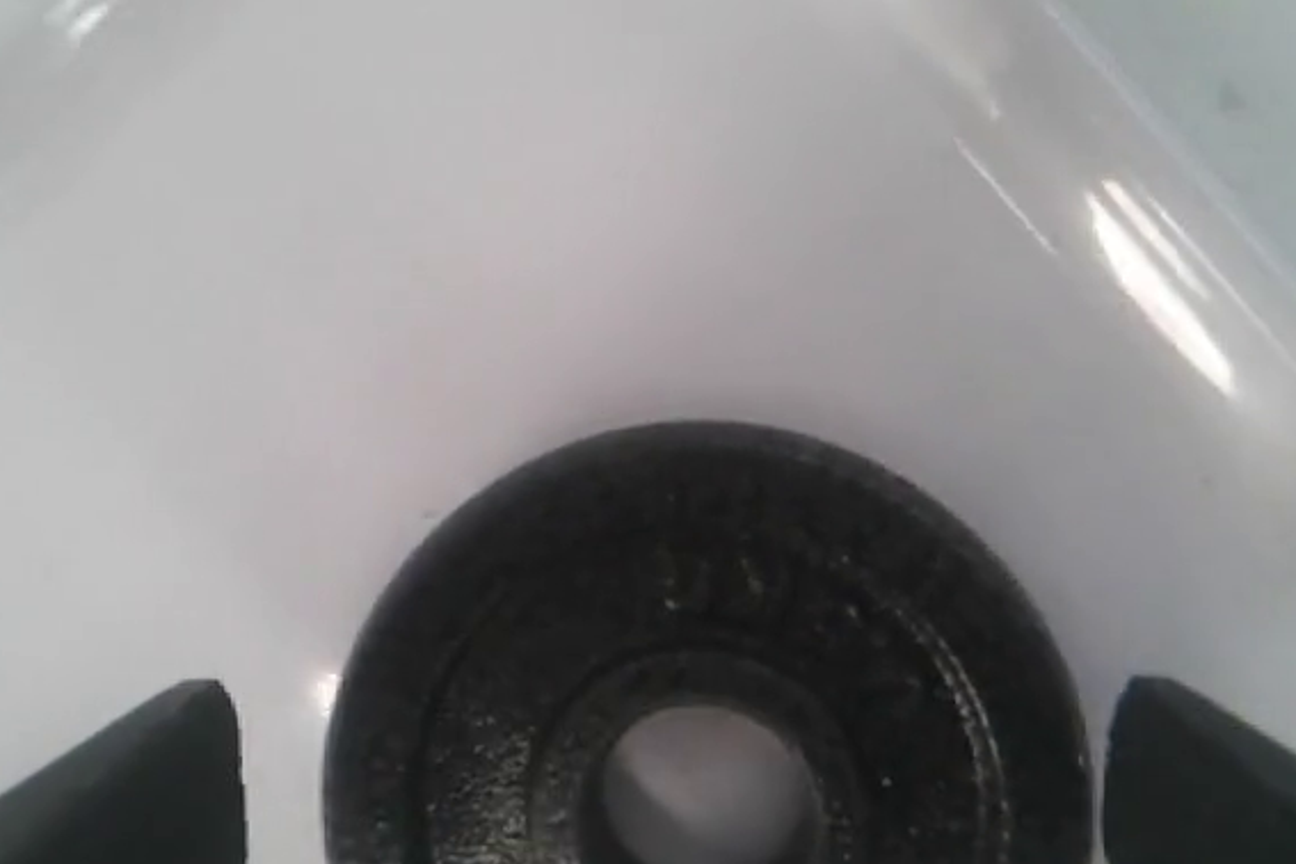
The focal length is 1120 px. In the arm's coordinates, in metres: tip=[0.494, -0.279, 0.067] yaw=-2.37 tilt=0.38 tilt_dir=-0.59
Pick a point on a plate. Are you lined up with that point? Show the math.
Plate: at (712, 762)
Spot straight below the gripper: (690, 709)
Gap right in the picture ≈ 0.003 m
Gap up in the picture ≈ -0.007 m
Picture right, in the arm's axes = (cos(yaw), sin(yaw)) = (cos(-2.37), sin(-2.37)) = (-0.717, -0.697)
Picture up, in the arm's axes = (-sin(yaw), cos(yaw)) = (0.697, -0.717)
Move = gap right * picture right + gap up * picture up = 0.003 * (-0.717, -0.697) + (-0.007) * (0.697, -0.717) = (-0.007, 0.003) m
New position = tip + move = (0.494, -0.279) + (-0.007, 0.003) = (0.487, -0.276) m
Length of the move = sqrt((-0.007)^2 + 0.003^2) = 0.008 m
Lined up (within 0.02 m)? 0.008 < 0.02, so yes
